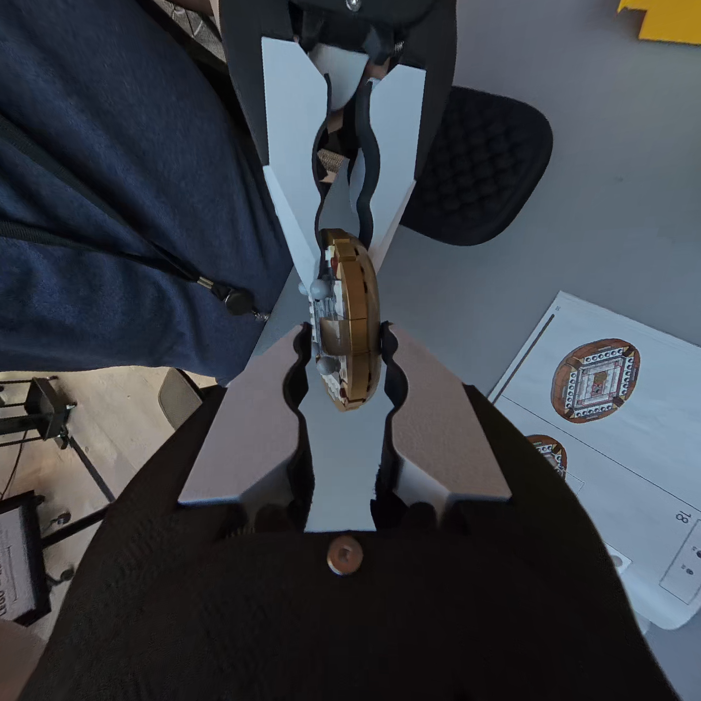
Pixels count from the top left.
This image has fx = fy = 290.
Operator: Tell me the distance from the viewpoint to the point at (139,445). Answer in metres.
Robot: 1.68 m
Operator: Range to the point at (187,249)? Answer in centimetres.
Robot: 29 cm
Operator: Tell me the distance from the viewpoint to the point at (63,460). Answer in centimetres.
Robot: 204 cm
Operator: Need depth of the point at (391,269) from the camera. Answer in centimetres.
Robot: 32 cm
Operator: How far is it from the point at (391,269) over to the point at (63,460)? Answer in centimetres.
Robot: 280 cm
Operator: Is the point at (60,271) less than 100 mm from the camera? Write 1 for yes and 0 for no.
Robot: 0
